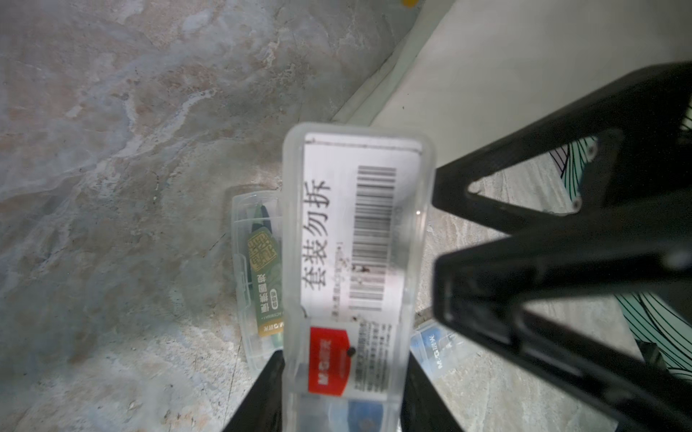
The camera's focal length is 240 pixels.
approx. length of the barcode label located at (x=376, y=179) (metres) = 0.043
measured depth of the barcode label located at (x=376, y=179) (metres) = 0.068
width of the barcode label located at (x=376, y=179) in scene (metres) = 0.011
